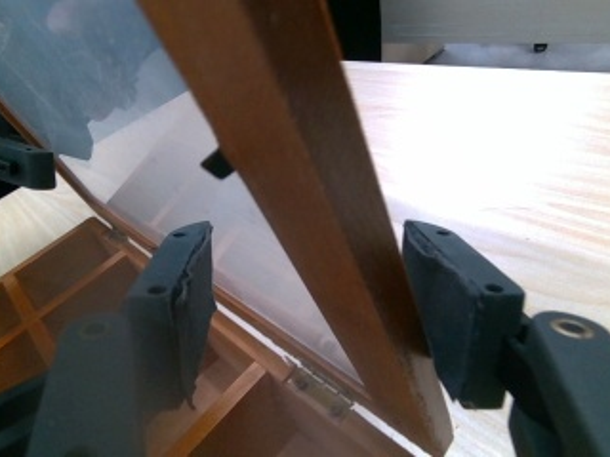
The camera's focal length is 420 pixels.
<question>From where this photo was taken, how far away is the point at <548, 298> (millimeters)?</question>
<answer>212 millimeters, roughly.</answer>
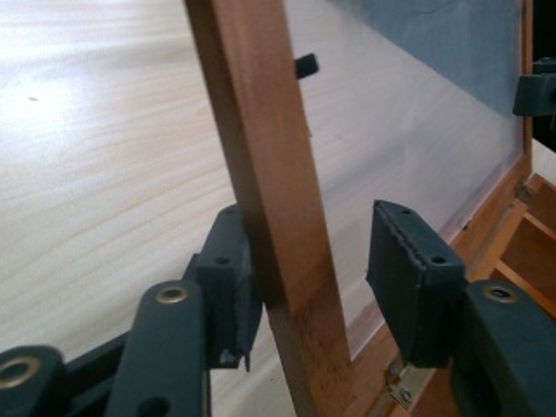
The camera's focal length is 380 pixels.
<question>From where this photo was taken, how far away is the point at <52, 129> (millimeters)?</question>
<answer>213 millimeters, roughly.</answer>
